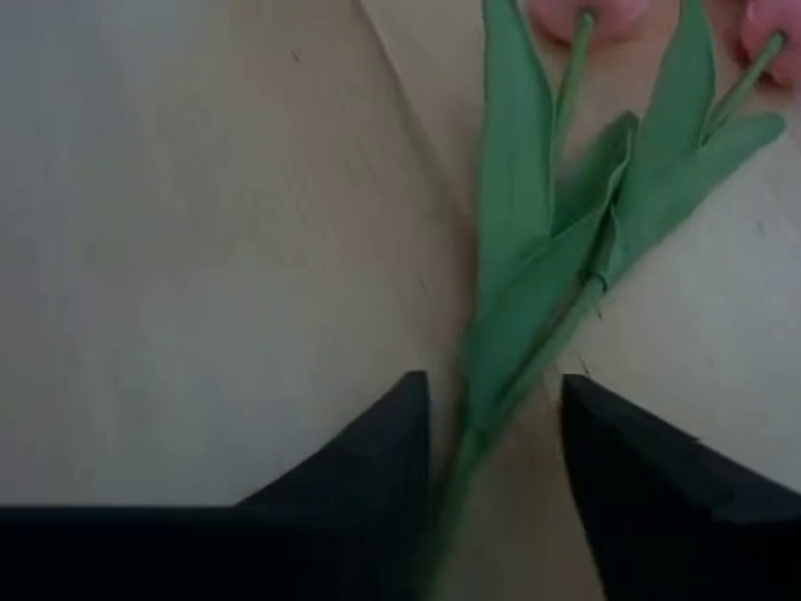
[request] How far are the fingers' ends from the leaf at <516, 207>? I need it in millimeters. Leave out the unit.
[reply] 43
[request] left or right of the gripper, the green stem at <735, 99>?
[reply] right
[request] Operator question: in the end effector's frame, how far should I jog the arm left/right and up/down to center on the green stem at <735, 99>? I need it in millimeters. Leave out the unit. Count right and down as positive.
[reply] (74, -56)
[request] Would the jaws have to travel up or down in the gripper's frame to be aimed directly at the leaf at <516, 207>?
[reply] up
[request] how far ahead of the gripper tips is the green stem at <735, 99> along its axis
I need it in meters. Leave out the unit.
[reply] 0.074
